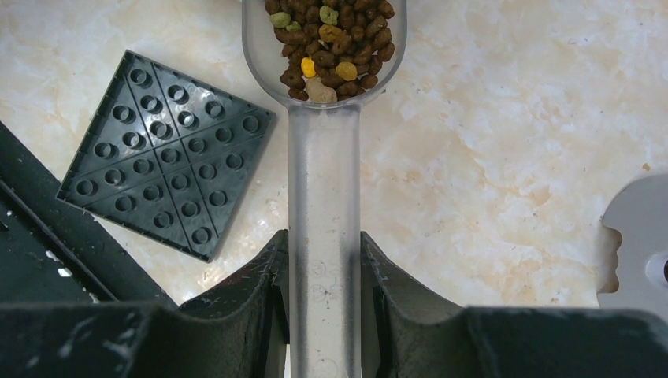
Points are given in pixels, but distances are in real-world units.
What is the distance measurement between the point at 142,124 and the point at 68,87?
7.4 cm

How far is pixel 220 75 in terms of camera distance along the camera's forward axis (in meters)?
0.282

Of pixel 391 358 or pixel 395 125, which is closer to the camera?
pixel 391 358

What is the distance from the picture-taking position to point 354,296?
109mm

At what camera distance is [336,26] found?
0.131 metres

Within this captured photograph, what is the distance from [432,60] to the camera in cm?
29.3

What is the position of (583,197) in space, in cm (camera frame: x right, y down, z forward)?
(21.6, 0.5, 29.3)

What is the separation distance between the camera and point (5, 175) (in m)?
0.273

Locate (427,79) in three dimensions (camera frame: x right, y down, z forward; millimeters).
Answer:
(80, -96, 291)

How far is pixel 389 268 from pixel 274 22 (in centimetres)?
10.0

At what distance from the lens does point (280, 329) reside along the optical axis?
0.116 meters

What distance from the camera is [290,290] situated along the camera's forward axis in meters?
0.111

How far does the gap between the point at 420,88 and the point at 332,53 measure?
180 mm

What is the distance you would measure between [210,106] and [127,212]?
0.104 m

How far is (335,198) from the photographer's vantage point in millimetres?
112

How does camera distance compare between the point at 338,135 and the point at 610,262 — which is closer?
the point at 338,135

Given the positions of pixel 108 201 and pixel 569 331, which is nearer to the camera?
pixel 569 331
